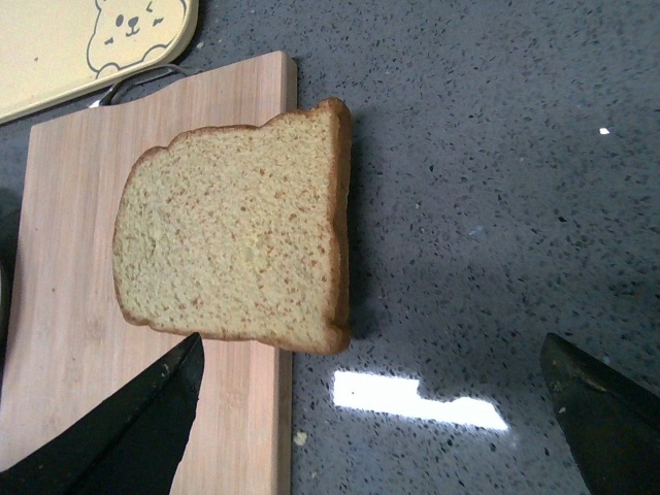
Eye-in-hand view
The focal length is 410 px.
> Estimate depth: the point at (443, 205). Report lengths in cm.
19
> Estimate depth: the point at (21, 297). Report lengths in cm.
30
> Estimate depth: the point at (110, 350). Report lengths in cm.
25
> Estimate depth: the point at (640, 146). Report lengths in cm.
16
> Estimate depth: the point at (536, 461). Report lengths in cm.
16
> Estimate depth: the point at (413, 188). Report lengths in cm.
20
